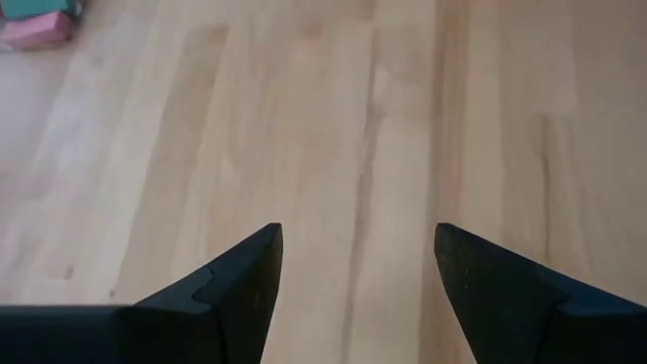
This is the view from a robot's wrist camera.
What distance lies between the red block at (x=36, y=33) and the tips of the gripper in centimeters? approx. 44.5 centimetres
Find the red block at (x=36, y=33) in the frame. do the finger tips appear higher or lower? lower
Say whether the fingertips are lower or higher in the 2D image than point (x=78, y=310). higher
